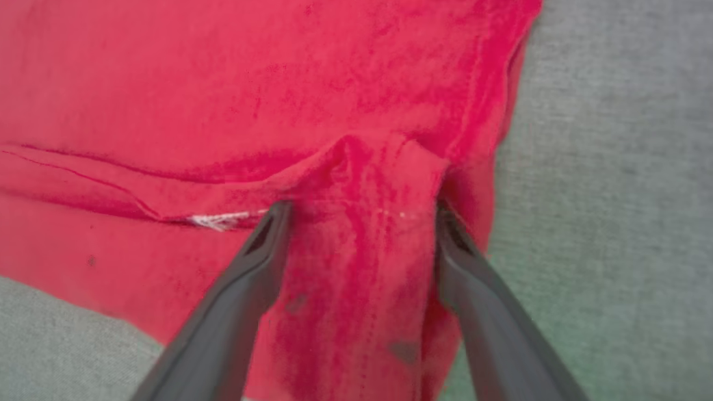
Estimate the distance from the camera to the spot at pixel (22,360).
14.8 cm
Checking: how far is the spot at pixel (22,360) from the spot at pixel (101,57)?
14.5 cm
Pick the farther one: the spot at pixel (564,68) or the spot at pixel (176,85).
the spot at pixel (176,85)
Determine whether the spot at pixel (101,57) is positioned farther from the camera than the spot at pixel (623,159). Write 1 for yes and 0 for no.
1
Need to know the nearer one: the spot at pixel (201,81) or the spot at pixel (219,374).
the spot at pixel (219,374)
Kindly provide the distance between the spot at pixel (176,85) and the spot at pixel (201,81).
1.2 cm
